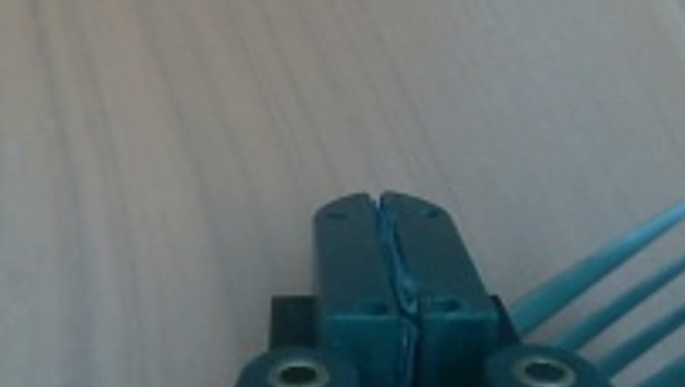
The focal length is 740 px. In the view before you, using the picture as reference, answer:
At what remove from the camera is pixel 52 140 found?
0.389 ft

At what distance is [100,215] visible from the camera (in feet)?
0.379

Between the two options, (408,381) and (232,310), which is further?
(232,310)

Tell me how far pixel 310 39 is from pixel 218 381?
0.060 metres

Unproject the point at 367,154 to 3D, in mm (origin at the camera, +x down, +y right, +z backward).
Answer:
(-6, 4, -124)

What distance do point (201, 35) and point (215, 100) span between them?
0.013 metres

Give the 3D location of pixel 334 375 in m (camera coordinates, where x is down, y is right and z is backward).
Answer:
(0.018, -0.001, -0.072)

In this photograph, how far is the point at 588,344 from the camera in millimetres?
107

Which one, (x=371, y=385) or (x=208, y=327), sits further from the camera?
(x=208, y=327)

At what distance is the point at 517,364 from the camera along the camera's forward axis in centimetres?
7.4

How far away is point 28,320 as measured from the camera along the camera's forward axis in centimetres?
10.9

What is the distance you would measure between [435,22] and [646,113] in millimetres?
40

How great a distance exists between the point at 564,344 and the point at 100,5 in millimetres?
94

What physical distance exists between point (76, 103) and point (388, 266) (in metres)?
0.065

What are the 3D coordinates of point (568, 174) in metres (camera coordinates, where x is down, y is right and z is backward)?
(-0.003, 0.038, -0.126)

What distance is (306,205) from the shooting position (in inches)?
4.71

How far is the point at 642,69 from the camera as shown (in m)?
0.134

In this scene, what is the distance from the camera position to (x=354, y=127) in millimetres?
125

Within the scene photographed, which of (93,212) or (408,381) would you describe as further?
(93,212)

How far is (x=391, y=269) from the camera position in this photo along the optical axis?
86 mm
